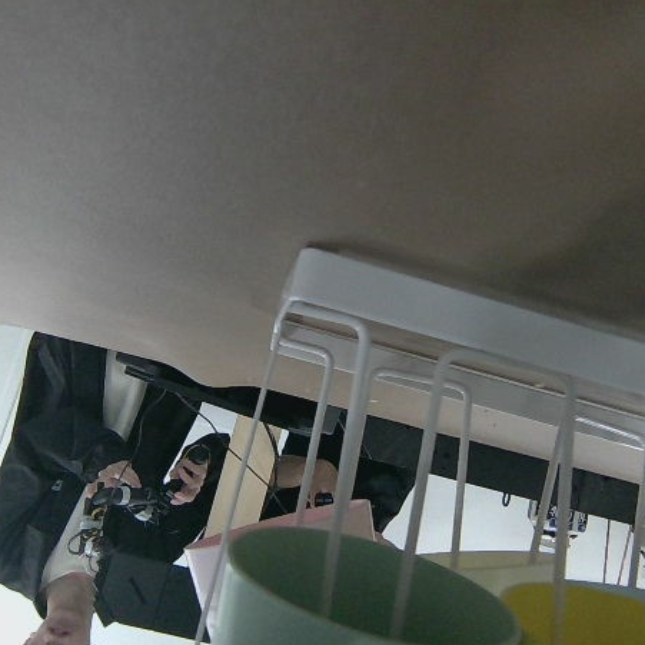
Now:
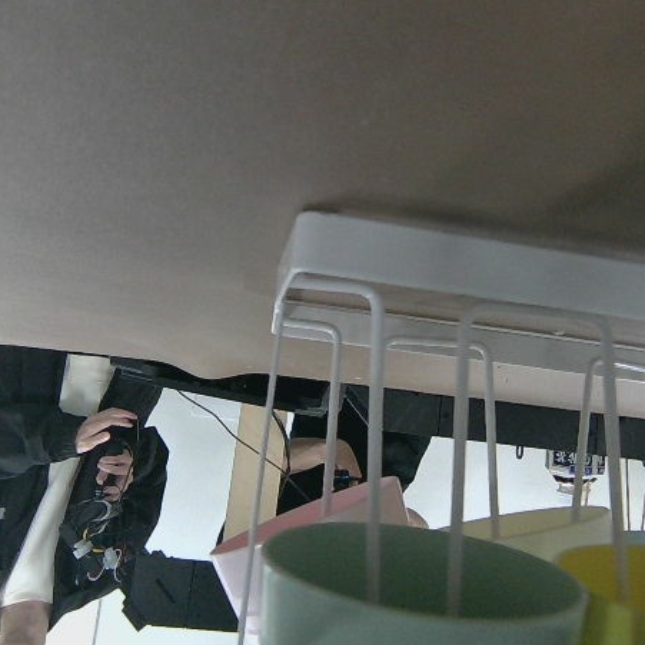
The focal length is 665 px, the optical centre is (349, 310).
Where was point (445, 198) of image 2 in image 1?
[431, 253]
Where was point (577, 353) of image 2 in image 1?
[555, 407]
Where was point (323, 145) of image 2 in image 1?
[327, 197]
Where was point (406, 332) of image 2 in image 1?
[396, 366]
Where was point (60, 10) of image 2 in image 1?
[120, 70]
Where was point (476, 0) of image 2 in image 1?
[452, 111]
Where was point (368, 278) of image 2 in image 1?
[358, 313]
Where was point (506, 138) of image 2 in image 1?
[481, 213]
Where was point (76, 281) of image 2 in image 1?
[96, 278]
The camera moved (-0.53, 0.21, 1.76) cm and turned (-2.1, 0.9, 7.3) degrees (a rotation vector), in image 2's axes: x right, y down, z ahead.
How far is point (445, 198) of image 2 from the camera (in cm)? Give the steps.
In image 1: (431, 253)
Lens distortion: small
Without the rotation = (431, 253) rotated by (2.1, -0.9, -7.3) degrees = (411, 219)
Disparity in x = 411 - 445 = -34 px
Pixels from centre = 411 - 349 = 62 px
Depth = (focal length * move right - pixels from centre * move ahead) / disparity = (665 * (-0.53) - 62 * 1.76) / (-34) = (-352.45 - 109.12) / (-34) = -461.57 / (-34) = 13.6 cm
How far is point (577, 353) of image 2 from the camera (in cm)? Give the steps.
In image 1: (555, 407)
Lens distortion: small
Without the rotation = (555, 407) rotated by (2.1, -0.9, -7.3) degrees = (552, 356)
Disparity in x = 552 - 577 = -25 px
Pixels from centre = 552 - 349 = 203 px
Depth = (focal length * move right - pixels from centre * move ahead) / disparity = (665 * (-0.53) - 203 * 1.76) / (-25) = (-352.45 - 357.28) / (-25) = -709.73 / (-25) = 28.4 cm
